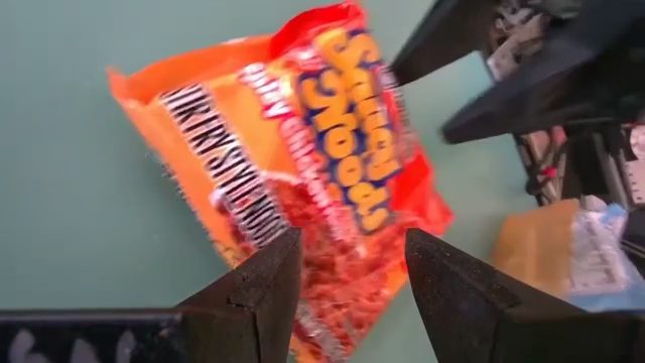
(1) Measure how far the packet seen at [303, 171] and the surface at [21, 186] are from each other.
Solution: 89mm
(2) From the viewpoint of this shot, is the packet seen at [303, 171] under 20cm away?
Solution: yes
